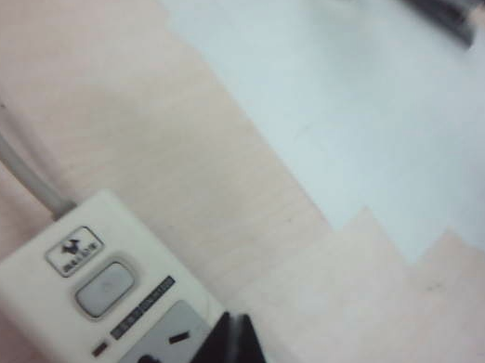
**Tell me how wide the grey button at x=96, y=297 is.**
1.2 cm

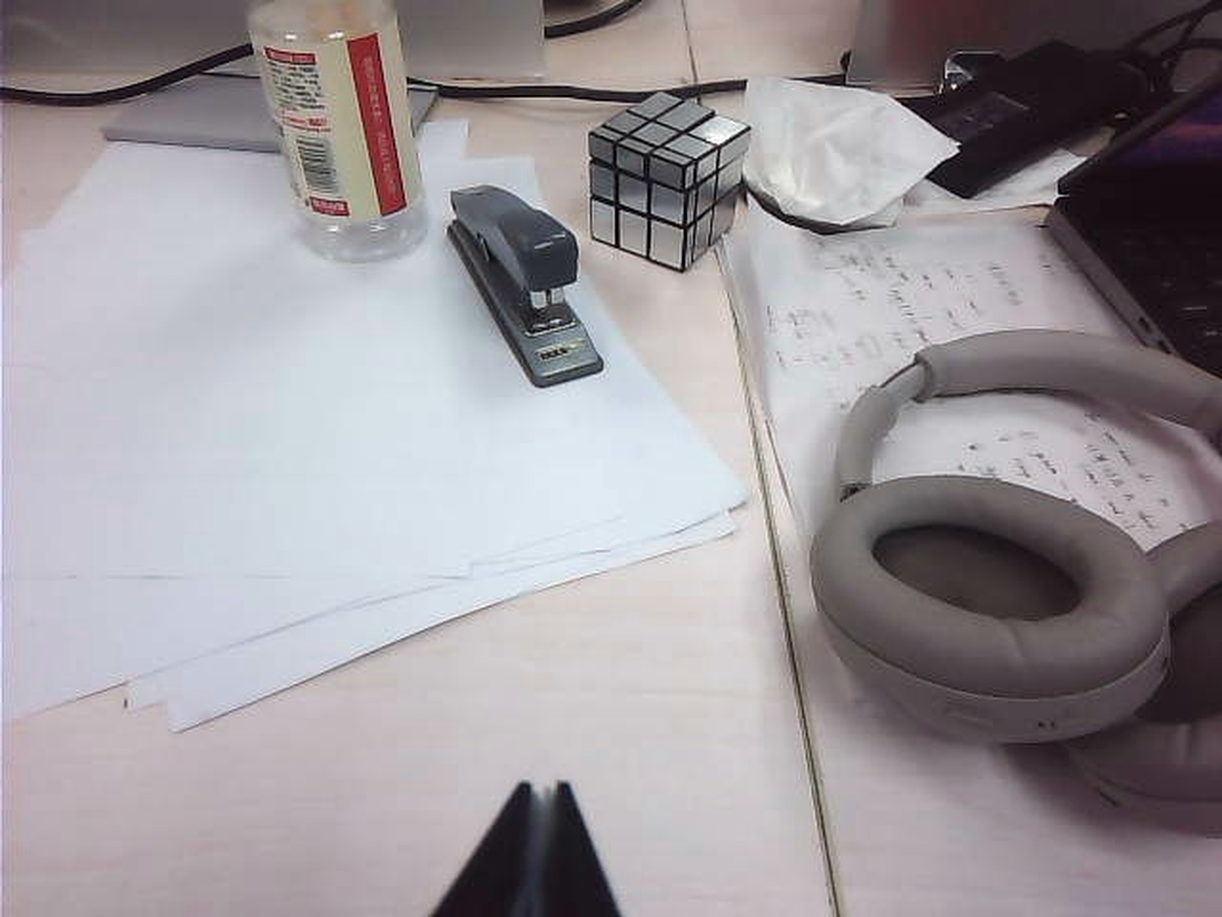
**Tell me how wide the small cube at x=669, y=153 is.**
7.8 cm

